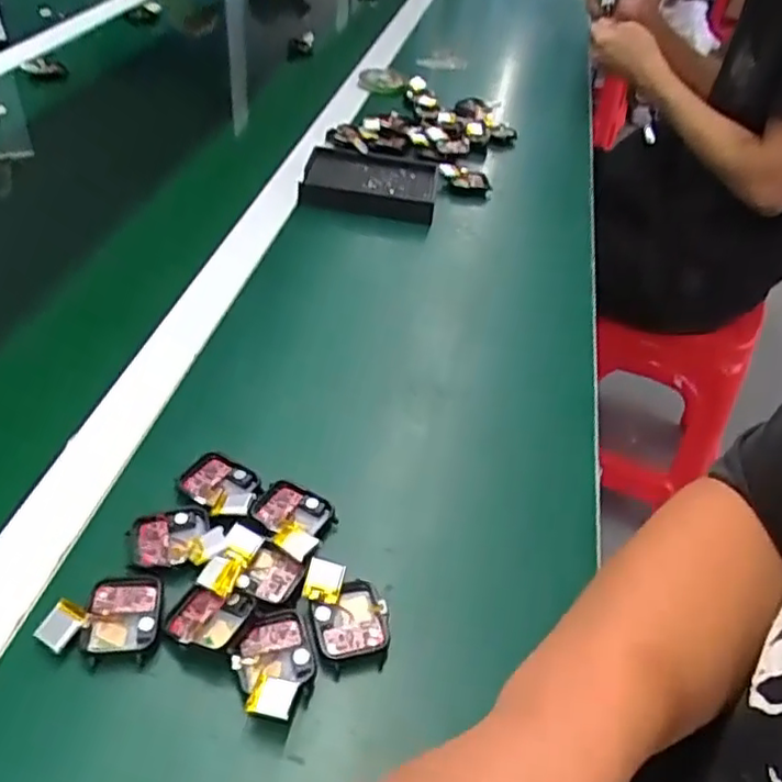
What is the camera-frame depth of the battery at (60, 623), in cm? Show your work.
Opposite edges: (78, 606), (45, 646)
True span across the view ≈ 2.6 cm
Apparent span = √((78 - 45)² + (646 - 606)²) = 52 px
Focal length ≈ 710 px
Depth = focal length · true span / apparent span = 710 · 2.6 / 52 = 35.5 cm
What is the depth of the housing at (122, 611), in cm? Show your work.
Opposite edges: (86, 614), (161, 614)
True span across the view ≈ 3.9 cm
Apparent span = 161 - 86 = 75 px
Depth = focal length · true span / apparent span = 710 · 3.9 / 75 = 36.9 cm
